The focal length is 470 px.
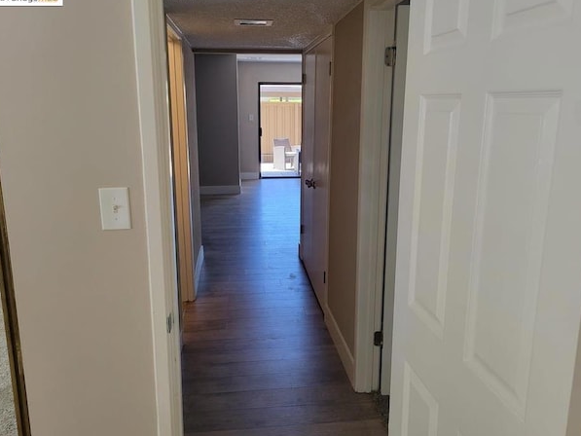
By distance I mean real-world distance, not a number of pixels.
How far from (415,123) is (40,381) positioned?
1.30 metres

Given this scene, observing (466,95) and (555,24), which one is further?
(466,95)

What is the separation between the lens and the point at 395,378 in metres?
1.42

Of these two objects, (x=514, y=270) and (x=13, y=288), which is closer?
(x=514, y=270)

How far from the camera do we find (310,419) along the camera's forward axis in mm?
2357

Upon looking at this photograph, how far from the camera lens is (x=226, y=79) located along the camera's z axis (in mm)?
8081

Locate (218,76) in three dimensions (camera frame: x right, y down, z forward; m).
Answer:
(-1.23, -2.41, 8.04)

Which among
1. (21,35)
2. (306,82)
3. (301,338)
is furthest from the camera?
(306,82)

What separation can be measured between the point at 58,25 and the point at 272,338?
8.02ft

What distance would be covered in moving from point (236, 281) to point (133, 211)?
2.98m

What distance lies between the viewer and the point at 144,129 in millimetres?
1267

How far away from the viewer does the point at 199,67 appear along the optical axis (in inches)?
314

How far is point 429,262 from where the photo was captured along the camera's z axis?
1.17m

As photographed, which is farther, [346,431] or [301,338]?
[301,338]

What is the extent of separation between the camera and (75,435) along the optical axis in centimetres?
144

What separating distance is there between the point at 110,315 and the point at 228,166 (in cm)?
713

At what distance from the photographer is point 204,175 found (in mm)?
8333

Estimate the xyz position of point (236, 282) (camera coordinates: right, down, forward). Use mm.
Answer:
(-479, 579, 4217)

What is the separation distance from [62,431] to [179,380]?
1.21ft

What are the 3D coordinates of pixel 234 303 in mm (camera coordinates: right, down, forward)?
(-453, 683, 3777)

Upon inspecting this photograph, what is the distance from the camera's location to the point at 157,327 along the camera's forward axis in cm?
139

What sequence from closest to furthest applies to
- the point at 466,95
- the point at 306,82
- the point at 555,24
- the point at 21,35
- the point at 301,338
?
the point at 555,24
the point at 466,95
the point at 21,35
the point at 301,338
the point at 306,82

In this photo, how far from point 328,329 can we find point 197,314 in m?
1.00
